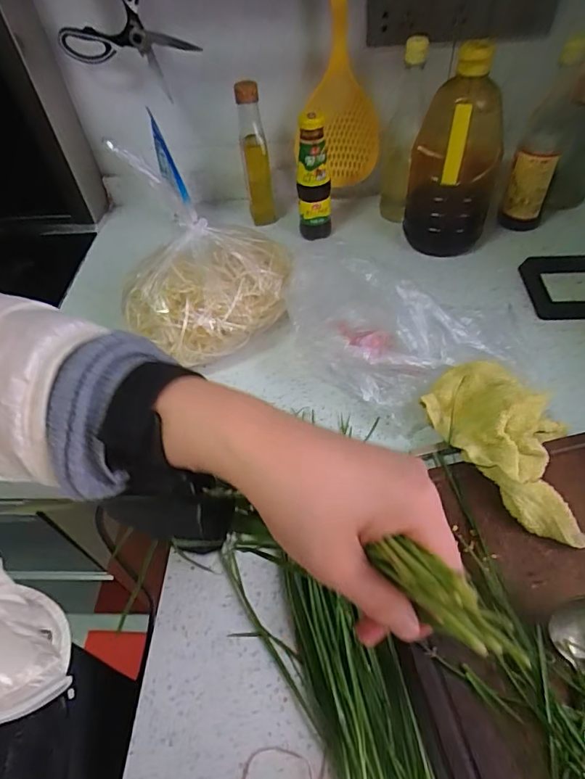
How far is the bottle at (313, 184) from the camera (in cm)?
76.0
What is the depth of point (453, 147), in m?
0.659
